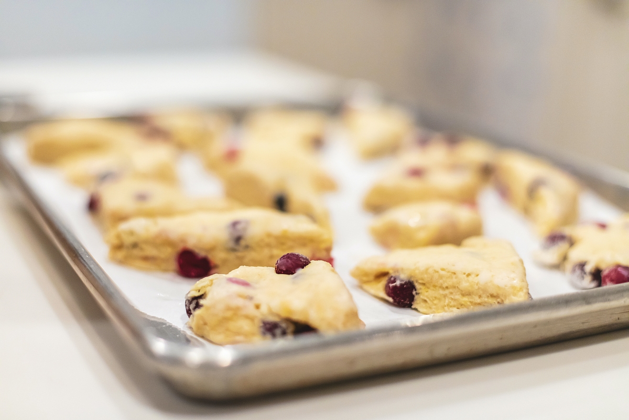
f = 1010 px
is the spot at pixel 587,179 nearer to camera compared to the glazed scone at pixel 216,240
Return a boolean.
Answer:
false
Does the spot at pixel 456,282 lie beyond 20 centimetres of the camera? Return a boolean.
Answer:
true
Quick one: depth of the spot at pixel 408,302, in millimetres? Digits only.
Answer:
395
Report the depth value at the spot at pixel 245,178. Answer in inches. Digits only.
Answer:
19.6
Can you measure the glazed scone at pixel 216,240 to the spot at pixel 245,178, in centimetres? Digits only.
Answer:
8.4
